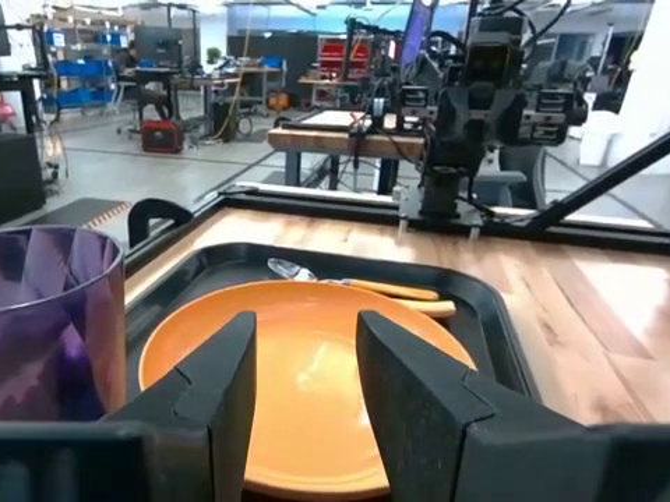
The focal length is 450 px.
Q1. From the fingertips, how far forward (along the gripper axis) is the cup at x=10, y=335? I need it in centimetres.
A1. Something like 4.3 centimeters.

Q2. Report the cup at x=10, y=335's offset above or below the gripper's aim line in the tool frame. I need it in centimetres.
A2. Target offset 2.6 centimeters down.

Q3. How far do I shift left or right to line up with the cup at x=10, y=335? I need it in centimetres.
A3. Should be 10.2 centimeters left.

